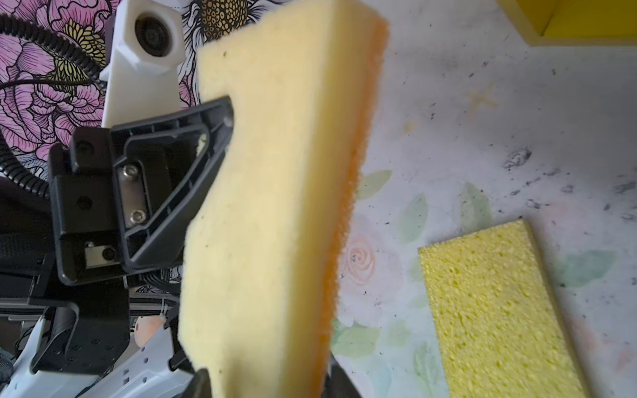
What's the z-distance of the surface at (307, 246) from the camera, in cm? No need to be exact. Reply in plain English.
Estimated at 7 centimeters.
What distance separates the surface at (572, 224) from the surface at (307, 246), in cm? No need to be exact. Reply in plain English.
That's roughly 22 centimeters.
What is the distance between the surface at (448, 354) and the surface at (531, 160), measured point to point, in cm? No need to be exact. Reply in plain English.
15 centimeters or so.
